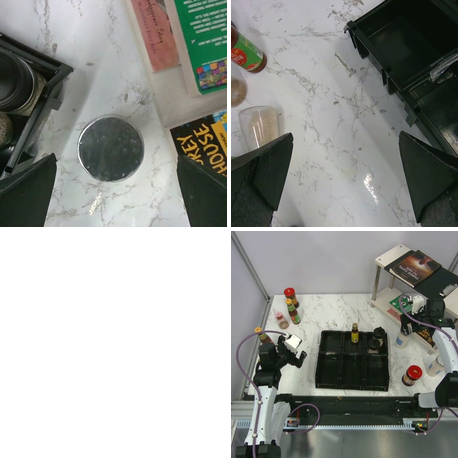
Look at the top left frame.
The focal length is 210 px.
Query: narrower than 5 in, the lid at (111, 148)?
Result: yes
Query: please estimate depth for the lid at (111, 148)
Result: Depth: 17.8 cm.
